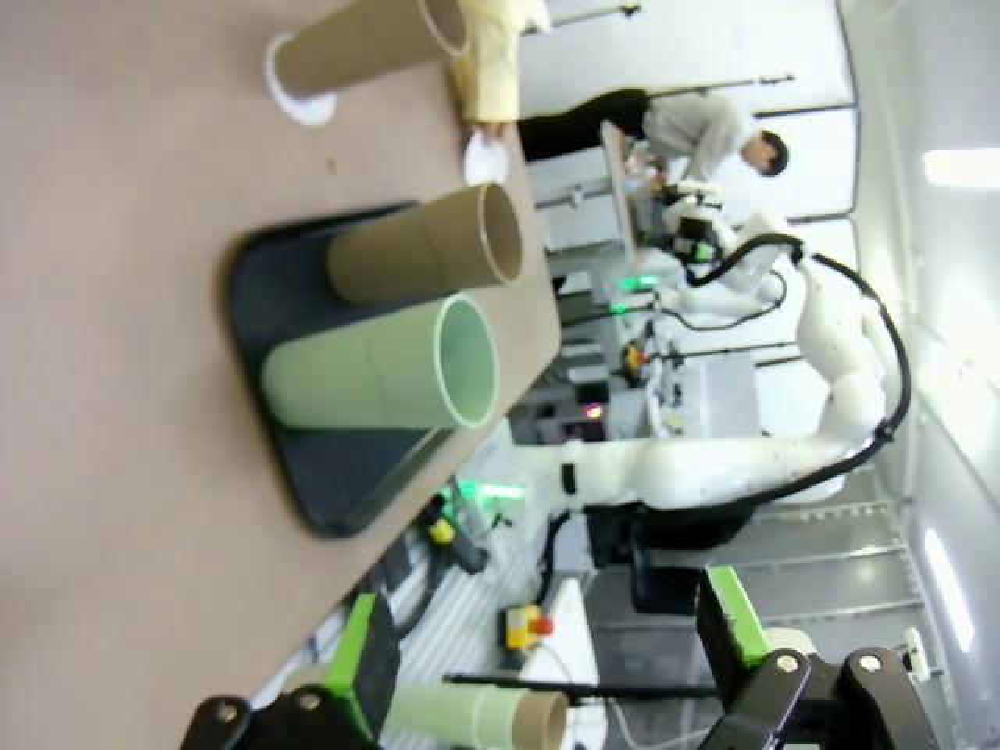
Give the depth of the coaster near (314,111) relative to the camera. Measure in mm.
471 millimetres
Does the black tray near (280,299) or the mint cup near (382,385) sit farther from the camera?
The black tray
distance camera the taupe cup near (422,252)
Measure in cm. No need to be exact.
43 centimetres
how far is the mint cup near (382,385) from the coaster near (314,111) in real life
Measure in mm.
301 millimetres
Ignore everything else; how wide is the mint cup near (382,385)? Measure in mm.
72 millimetres
